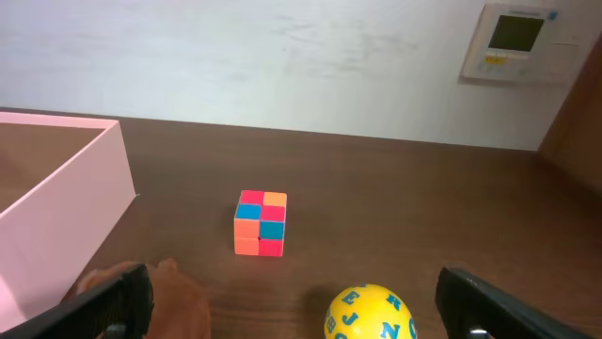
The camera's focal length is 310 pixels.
With only rightward moves allowed in the camera's view, which of the yellow letter ball or the colour cube located at (260,217) should be moved to close the gap between them?
A) the yellow letter ball B) the colour cube
Answer: B)
If the yellow letter ball were pushed sideways until it fit snugly against the colour cube located at (260,217), which way would it travel in the photo, right or left?
A) right B) left
Answer: B)
If the photo were a map with north at the top, would the yellow letter ball be north of the colour cube located at (260,217)?
A) yes B) no
Answer: B)
